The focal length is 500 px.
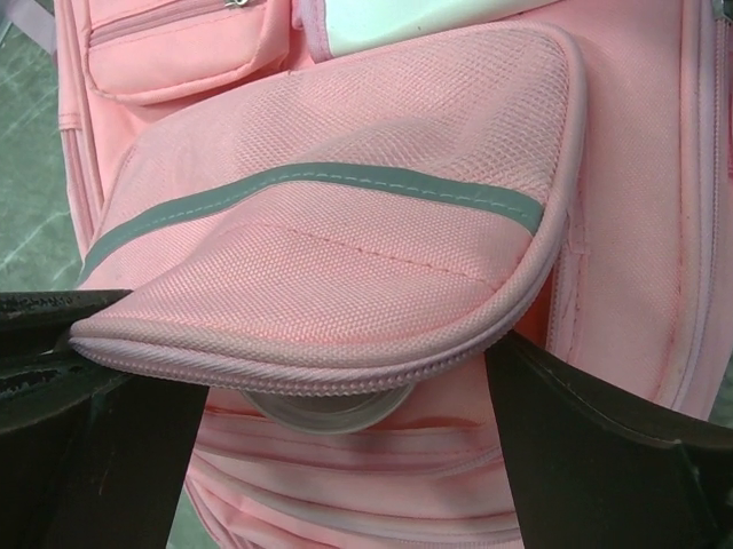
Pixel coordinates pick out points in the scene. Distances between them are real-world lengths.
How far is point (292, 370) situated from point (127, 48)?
221 mm

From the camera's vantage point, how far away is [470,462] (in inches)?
6.31

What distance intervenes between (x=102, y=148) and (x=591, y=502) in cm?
28.2

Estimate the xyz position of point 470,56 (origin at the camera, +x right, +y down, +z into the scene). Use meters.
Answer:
(0.032, -0.068, 0.154)

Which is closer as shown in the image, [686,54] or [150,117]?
[686,54]

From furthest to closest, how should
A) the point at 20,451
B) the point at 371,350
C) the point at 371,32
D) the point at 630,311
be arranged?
the point at 371,32 > the point at 630,311 > the point at 371,350 > the point at 20,451

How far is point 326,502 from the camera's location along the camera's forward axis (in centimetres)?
19.3

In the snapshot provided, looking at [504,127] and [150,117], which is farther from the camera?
[150,117]

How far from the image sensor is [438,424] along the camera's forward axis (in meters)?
0.163

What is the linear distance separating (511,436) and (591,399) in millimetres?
41

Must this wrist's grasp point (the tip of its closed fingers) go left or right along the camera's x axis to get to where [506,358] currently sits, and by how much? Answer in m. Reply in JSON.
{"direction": "right", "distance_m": 0.041}

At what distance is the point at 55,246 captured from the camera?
0.388 m

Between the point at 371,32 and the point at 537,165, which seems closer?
the point at 537,165

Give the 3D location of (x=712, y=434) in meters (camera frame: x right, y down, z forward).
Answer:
(0.050, 0.023, 0.070)

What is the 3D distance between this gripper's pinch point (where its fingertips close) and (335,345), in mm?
60

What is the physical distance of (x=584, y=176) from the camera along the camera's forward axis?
13.9 centimetres

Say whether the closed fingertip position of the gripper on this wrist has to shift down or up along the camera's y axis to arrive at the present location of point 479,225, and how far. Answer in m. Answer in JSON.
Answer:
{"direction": "up", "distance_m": 0.028}

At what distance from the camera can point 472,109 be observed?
13.9 centimetres

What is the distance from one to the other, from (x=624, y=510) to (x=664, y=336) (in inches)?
3.26

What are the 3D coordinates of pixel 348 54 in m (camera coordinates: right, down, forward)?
(-0.007, -0.091, 0.203)

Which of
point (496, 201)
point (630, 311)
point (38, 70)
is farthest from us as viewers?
point (38, 70)

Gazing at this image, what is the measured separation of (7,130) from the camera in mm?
419

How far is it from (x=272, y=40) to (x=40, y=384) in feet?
0.566

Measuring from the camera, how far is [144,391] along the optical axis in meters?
0.104

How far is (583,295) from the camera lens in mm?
136

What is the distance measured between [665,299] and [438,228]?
0.076 meters

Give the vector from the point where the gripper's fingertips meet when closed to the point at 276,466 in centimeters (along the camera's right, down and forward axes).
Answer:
(-3.0, 5.8, 4.8)
